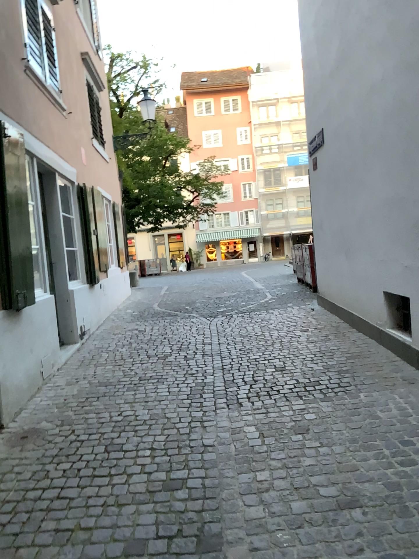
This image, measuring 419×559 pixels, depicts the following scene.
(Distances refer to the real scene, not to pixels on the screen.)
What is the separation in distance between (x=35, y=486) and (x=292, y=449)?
148 centimetres

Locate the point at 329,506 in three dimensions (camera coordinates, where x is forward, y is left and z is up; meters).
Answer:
(2.19, -0.57, -1.09)

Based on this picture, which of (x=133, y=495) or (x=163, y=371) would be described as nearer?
(x=133, y=495)

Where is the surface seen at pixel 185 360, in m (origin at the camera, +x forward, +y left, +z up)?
(4.98, 0.25, -0.93)

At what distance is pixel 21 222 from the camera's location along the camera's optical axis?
155 inches

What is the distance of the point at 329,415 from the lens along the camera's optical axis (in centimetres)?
321

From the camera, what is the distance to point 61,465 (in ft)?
9.29

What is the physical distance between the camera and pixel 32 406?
383cm

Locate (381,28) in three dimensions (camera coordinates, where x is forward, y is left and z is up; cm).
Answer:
(403, -149, 211)

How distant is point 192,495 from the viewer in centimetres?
242

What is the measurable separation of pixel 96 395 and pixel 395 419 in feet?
7.83

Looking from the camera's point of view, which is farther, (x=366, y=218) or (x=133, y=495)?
(x=366, y=218)

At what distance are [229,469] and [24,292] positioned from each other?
2.32 m

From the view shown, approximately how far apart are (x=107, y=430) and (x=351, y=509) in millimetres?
1777

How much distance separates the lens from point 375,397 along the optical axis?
342 cm

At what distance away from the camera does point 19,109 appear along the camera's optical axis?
4652 millimetres

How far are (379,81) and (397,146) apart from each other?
63 cm

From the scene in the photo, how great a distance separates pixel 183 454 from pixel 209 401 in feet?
2.78

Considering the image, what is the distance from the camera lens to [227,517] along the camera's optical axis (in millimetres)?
2201

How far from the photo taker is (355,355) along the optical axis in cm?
448
